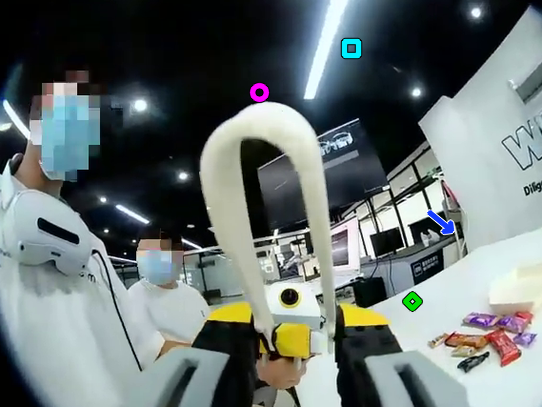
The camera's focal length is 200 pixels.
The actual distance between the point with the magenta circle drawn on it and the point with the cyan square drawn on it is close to 1.20 m.
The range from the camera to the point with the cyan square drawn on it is 1.57 m.
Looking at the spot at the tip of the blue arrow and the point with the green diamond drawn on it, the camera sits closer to the point with the green diamond drawn on it.
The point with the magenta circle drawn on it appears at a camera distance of 2.13 m.
